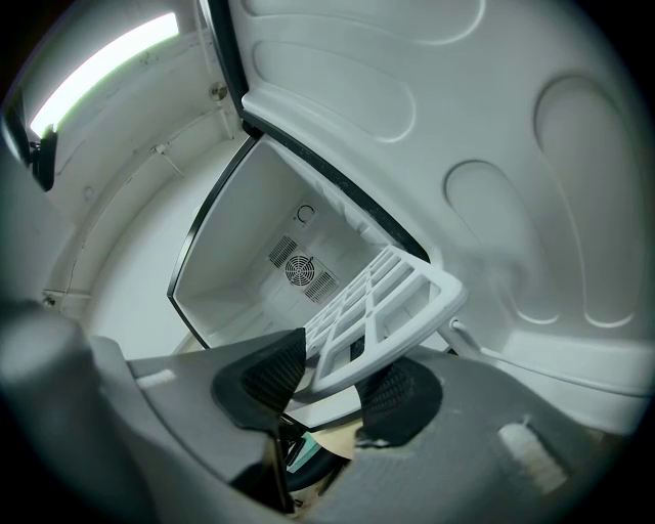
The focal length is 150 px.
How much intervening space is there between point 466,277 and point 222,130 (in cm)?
247.9

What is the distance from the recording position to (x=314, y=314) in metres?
0.415

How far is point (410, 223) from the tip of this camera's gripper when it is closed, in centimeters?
10.0

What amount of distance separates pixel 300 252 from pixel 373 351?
353 mm

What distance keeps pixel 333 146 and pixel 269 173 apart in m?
0.184

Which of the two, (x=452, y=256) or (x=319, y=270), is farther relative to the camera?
(x=319, y=270)

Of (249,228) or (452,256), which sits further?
(249,228)

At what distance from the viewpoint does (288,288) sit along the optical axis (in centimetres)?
42.0

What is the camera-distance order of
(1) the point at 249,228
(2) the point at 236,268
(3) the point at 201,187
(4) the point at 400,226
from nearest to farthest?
(4) the point at 400,226, (1) the point at 249,228, (2) the point at 236,268, (3) the point at 201,187

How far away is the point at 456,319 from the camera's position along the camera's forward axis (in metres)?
0.082

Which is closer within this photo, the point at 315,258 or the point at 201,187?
the point at 315,258

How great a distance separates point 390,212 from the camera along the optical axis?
10.2 cm

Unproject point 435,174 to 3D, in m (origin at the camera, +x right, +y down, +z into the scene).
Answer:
(0.062, -0.048, 0.073)

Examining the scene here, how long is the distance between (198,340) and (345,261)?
0.383m

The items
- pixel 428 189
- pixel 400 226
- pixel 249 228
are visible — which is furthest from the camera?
pixel 249 228

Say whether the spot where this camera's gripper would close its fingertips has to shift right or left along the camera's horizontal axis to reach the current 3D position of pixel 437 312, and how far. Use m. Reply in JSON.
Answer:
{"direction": "right", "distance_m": 0.055}

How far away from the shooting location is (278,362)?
7.3 centimetres

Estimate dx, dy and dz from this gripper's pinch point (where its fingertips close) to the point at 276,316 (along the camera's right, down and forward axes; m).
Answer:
(-0.142, 0.123, 0.322)

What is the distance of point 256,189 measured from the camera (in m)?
0.244

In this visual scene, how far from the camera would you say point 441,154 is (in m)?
0.064

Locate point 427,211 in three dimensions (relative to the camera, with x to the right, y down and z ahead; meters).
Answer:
(0.064, -0.029, 0.087)

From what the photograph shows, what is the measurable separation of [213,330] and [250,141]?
14.19 inches

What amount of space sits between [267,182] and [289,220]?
0.150 m

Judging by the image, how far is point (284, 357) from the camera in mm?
78

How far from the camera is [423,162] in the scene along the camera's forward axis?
0.073m

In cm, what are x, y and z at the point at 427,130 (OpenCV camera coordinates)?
(5.4, -6.8, 6.1)

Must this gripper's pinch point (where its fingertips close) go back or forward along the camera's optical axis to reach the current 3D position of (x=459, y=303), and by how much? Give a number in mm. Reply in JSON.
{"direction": "back", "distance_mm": 53}
